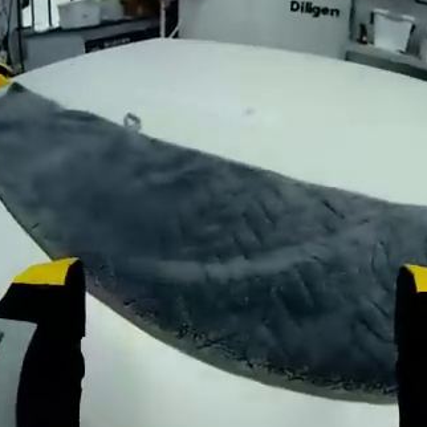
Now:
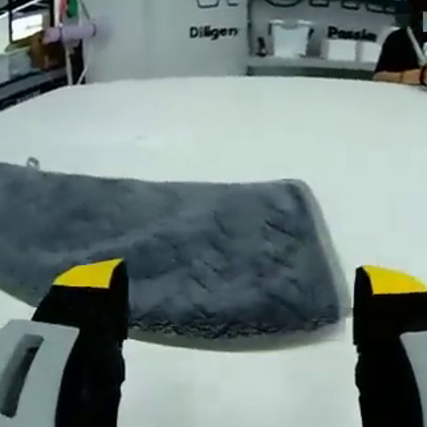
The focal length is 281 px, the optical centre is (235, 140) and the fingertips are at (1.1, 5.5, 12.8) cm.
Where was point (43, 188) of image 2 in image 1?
[153, 163]
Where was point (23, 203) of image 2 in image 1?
[127, 179]
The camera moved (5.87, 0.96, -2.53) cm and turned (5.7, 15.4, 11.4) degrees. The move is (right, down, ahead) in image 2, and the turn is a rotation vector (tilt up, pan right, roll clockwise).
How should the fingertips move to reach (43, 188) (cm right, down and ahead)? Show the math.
Match in image 1: (153, 163)
Lens distortion: too large to triangulate
Depth by eye ≈ 25.0 cm
Right of the camera ≈ -20.9 cm
Down from the camera ≈ 5.3 cm
Offset = (right, down, depth) - fingertips = (-20.9, 5.3, 25.0) - (1.1, 5.5, 12.8) = (-22.0, -0.2, 12.2) cm
Would the fingertips close on that exact spot? no
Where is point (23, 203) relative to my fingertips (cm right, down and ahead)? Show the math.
Match in image 1: (127, 179)
Lens distortion: too large to triangulate
Depth by eye ≈ 22.5 cm
Right of the camera ≈ -22.1 cm
Down from the camera ≈ 6.6 cm
Offset = (right, down, depth) - fingertips = (-22.1, 6.6, 22.5) - (1.1, 5.5, 12.8) = (-23.2, 1.1, 9.7) cm
Would the fingertips close on that exact spot? no
